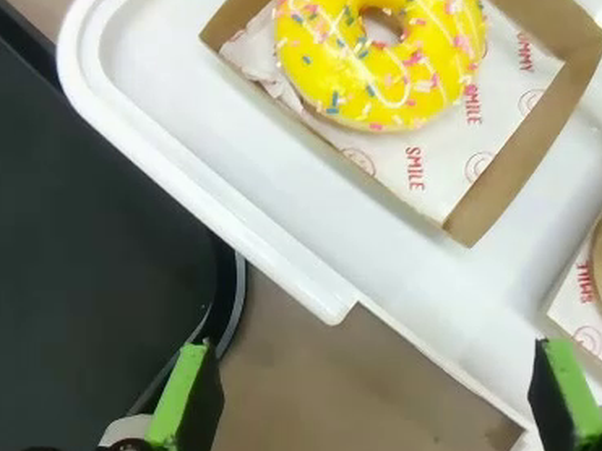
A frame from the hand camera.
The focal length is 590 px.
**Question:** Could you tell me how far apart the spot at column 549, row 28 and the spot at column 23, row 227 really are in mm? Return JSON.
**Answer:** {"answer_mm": 267}

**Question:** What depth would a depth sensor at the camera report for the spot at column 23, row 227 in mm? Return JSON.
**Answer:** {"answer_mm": 252}

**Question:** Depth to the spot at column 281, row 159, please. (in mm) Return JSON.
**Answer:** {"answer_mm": 253}

